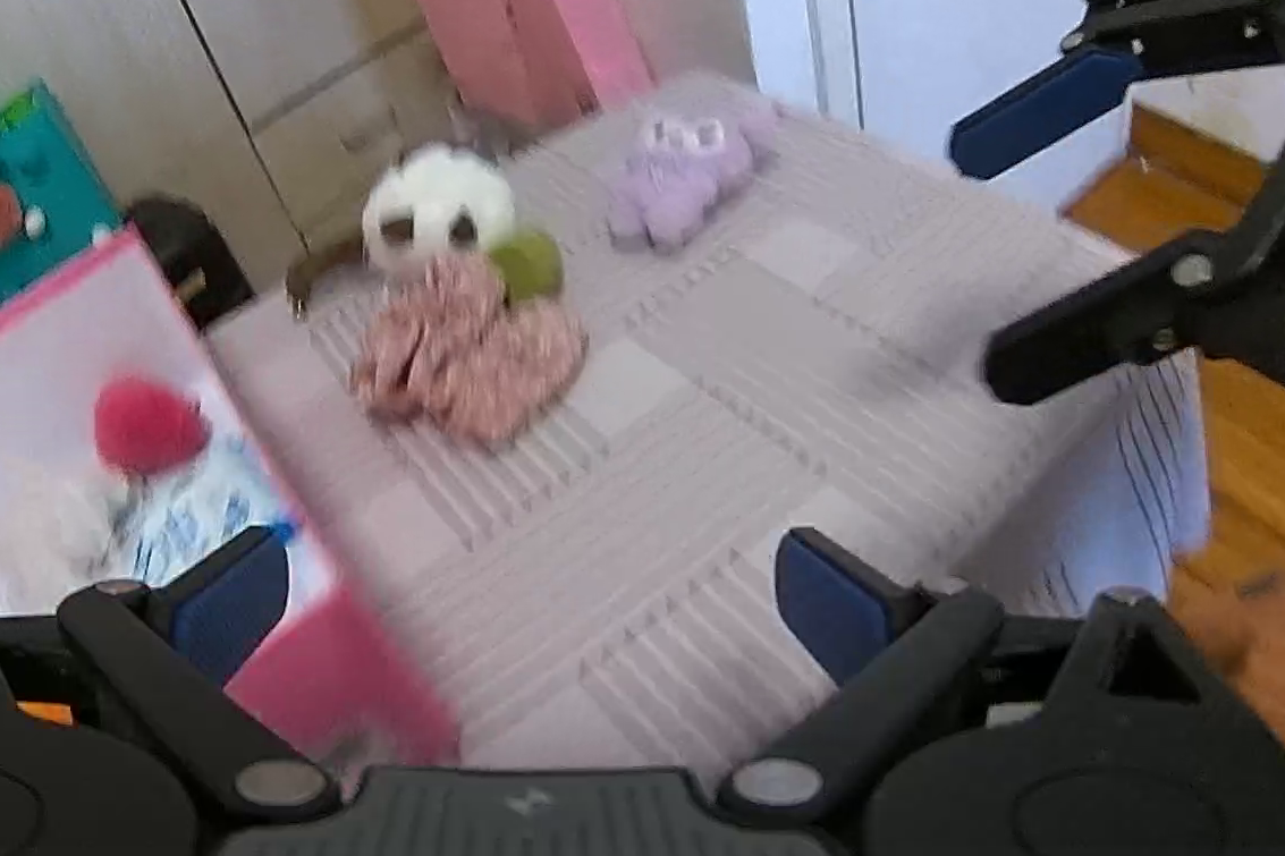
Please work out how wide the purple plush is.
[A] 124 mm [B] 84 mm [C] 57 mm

[B]

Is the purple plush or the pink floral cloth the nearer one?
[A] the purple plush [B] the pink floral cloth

[B]

